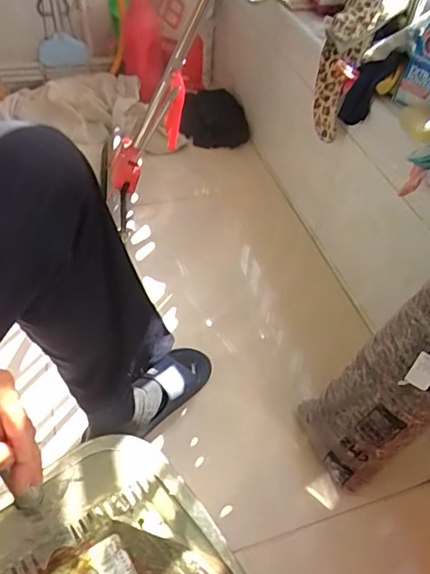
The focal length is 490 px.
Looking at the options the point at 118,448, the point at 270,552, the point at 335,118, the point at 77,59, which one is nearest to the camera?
the point at 118,448

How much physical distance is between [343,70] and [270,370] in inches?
42.50

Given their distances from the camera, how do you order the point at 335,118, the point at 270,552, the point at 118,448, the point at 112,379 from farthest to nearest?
the point at 335,118 → the point at 270,552 → the point at 112,379 → the point at 118,448

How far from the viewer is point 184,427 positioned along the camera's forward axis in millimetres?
810

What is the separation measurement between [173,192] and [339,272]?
444 mm

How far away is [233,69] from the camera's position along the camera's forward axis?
136.0cm

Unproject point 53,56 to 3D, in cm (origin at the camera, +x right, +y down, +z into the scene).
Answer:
(-46.2, -66.1, 143.7)

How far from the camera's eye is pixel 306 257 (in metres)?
1.38

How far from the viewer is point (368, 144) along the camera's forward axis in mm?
838

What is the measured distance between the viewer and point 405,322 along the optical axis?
24.81 inches

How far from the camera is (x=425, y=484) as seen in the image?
2.457 feet

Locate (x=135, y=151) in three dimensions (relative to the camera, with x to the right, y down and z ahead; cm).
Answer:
(-17.1, -29.3, 107.1)

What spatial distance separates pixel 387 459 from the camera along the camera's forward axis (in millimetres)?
679

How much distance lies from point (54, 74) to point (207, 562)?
4.560 ft

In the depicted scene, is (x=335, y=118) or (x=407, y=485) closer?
(x=407, y=485)

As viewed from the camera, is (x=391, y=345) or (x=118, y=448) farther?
(x=391, y=345)

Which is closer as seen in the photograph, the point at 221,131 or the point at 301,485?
the point at 301,485

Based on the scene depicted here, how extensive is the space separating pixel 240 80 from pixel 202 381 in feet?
2.92

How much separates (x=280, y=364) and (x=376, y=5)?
3.690 feet

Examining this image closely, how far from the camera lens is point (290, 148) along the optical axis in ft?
4.06

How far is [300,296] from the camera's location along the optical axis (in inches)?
59.51

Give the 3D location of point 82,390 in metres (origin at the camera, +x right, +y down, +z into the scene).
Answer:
(-0.174, 0.135, 0.646)

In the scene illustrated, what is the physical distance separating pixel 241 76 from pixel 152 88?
0.900ft
